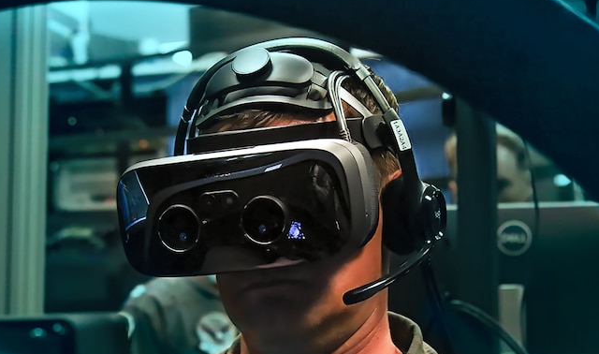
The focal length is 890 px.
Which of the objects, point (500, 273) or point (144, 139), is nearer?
point (500, 273)

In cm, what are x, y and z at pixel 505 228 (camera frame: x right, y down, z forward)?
(34, 8, 143)

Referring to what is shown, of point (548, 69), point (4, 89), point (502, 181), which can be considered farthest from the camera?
point (4, 89)

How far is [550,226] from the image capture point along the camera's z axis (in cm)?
141

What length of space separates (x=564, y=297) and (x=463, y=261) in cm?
18

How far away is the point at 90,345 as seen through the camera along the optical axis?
105 cm

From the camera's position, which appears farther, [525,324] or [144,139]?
[144,139]

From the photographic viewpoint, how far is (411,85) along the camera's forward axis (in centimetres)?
129

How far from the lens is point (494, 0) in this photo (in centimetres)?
33

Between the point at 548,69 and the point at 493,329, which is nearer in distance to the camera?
the point at 548,69

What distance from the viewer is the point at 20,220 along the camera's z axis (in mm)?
1952

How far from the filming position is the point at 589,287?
4.50ft

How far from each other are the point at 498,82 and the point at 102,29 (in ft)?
5.70

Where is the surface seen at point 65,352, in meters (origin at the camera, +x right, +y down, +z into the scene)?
(-0.25, 0.19, 0.98)

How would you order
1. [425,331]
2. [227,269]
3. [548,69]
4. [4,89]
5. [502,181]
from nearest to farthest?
[548,69], [227,269], [425,331], [502,181], [4,89]

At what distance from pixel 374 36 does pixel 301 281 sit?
0.58m

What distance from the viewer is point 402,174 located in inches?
39.4

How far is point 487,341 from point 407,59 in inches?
40.2

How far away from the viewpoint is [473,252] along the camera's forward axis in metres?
1.37

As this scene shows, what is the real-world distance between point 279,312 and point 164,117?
1170 mm

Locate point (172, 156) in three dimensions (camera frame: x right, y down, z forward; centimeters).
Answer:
(-11, -2, 83)

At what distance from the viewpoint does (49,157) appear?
202 centimetres

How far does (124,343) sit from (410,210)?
403 millimetres
